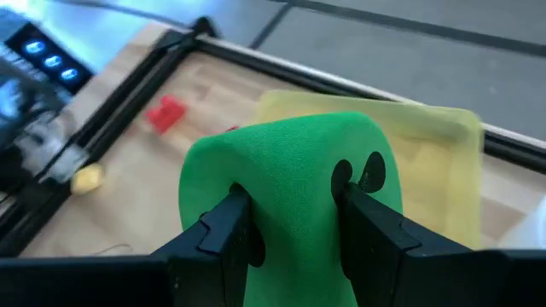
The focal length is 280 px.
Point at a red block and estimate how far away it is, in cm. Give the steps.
Location: (164, 115)
Edges: (152, 125), (177, 102)
Size in pixels = √((177 − 152)² + (125 − 102)²) = 34 px
Actual size ≈ 6.0 cm
Depth = focal length × actual size ÷ size in pixels = 280 × 6.0 ÷ 34 = 49.4 cm
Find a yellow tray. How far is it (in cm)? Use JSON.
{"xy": [432, 133], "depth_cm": 34.5}
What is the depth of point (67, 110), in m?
0.58
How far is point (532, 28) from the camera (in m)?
1.35
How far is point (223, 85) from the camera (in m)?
0.50
